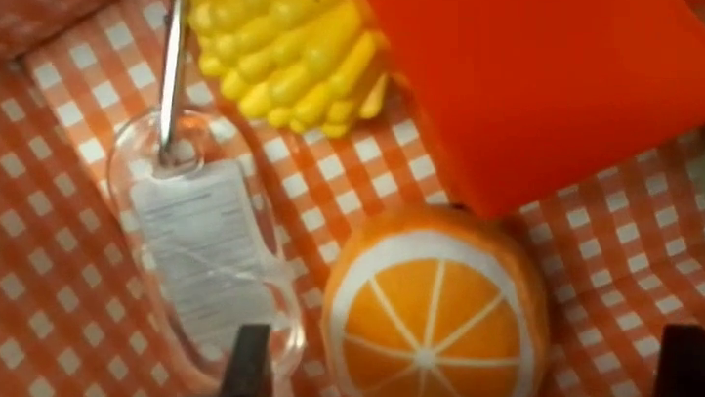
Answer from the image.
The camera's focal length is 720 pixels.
Operator: How far from the camera would you say the point at column 617, row 325 is?
Robot: ~19.0 cm
Operator: Compared to the point at column 13, row 315, how much farther from the lens is the point at column 286, row 301?
Robot: ~4.0 cm
Operator: Distance of the red plastic holder at column 522, row 54 relative to the orange-slice plush toy at column 430, row 328?
Robot: ~6.5 cm
